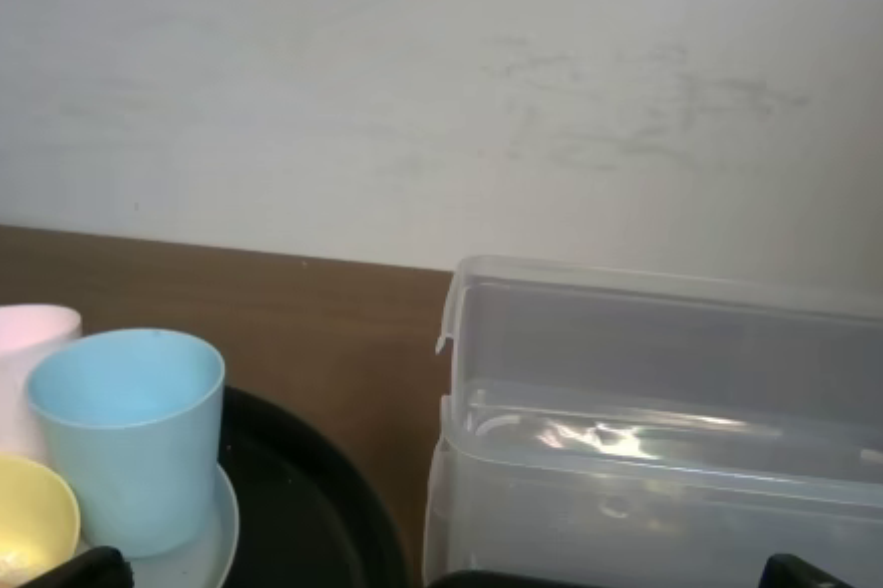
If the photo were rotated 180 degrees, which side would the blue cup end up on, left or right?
right

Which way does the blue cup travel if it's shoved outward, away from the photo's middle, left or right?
left

